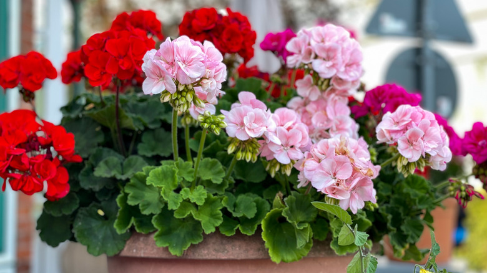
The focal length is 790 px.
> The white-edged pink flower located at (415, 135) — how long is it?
9.8 cm.
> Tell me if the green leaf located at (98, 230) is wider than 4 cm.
Yep.
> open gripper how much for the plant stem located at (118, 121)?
0.5 cm.
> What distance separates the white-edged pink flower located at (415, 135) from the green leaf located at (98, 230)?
43.0 cm.
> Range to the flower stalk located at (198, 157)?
98.6 cm.
